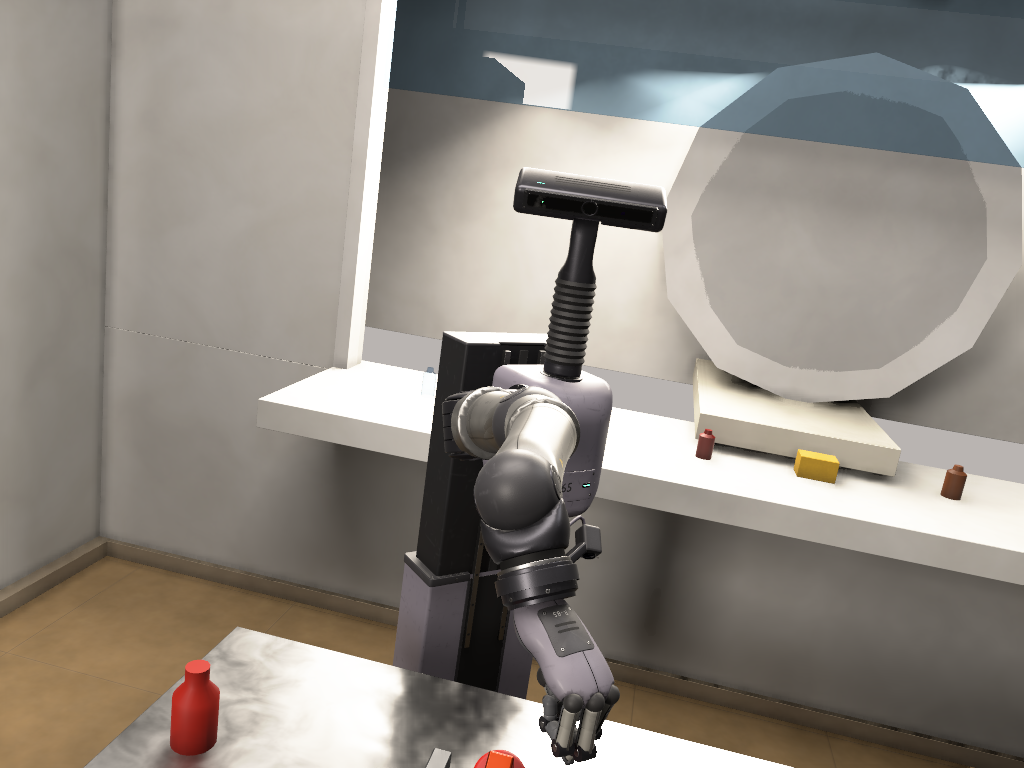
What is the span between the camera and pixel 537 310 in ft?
10.87

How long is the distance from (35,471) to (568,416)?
7.905 feet

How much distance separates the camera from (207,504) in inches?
113.04

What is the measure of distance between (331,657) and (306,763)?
20.9 cm

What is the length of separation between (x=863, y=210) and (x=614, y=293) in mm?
1001

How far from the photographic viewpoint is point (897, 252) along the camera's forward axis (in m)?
2.53

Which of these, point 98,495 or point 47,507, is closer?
point 47,507

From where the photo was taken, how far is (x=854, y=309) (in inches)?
102.07

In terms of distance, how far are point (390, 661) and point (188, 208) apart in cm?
160.8

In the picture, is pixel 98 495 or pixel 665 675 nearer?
pixel 665 675

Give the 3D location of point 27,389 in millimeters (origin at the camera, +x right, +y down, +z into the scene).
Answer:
(-1504, 17, 2520)

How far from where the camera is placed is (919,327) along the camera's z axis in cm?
256.4

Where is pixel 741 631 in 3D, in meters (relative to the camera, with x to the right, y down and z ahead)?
(0.724, 0.780, 2.560)

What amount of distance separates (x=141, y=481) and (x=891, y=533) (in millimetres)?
2435

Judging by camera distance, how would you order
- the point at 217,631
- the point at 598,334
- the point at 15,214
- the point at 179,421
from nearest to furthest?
the point at 15,214 → the point at 217,631 → the point at 179,421 → the point at 598,334

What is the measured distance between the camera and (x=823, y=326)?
8.603 ft

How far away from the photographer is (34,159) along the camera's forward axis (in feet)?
7.82

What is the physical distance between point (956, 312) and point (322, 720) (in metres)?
2.33

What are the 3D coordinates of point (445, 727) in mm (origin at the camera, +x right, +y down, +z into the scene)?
(-82, 424, 1001)

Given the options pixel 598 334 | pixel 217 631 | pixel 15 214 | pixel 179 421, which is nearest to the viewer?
pixel 15 214

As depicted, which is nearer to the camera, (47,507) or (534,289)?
(47,507)

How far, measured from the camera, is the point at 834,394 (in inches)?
104.61

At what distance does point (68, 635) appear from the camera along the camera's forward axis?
2.48 metres
